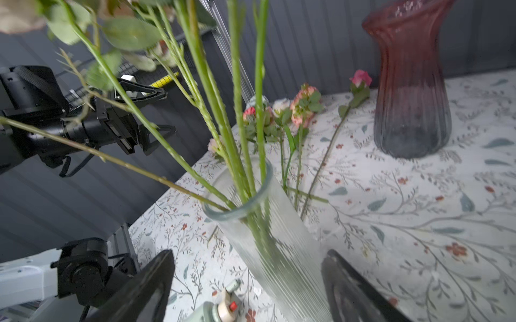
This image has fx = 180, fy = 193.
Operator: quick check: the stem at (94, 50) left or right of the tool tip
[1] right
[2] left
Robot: [2] left
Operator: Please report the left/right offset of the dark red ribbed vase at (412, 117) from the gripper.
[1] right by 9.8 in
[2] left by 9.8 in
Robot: [1] right by 9.8 in
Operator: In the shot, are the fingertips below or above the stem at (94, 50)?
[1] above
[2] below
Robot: [2] below
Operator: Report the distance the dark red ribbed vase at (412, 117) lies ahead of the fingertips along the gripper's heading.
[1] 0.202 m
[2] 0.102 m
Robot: [1] 0.202 m
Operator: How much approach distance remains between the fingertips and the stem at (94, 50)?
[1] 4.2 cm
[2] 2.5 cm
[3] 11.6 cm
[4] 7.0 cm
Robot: [3] 11.6 cm
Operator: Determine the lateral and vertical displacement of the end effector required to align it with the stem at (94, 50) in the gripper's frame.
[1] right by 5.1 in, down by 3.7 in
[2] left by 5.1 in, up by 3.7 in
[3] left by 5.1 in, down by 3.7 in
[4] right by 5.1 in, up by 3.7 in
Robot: [2] left by 5.1 in, up by 3.7 in
